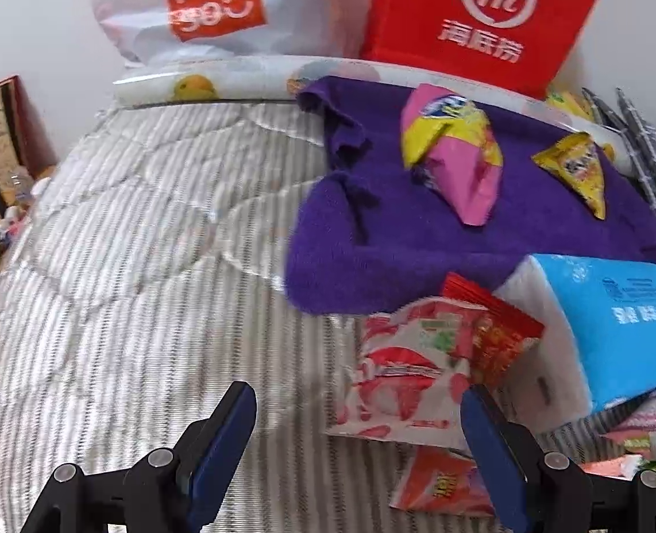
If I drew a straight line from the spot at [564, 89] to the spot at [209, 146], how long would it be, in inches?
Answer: around 20in
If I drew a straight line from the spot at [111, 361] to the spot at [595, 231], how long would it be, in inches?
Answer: around 16in
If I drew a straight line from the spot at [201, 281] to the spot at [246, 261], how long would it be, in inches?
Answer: around 1in
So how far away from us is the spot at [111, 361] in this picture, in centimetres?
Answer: around 16cm
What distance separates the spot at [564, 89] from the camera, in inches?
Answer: around 16in
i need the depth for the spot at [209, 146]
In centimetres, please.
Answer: around 27cm
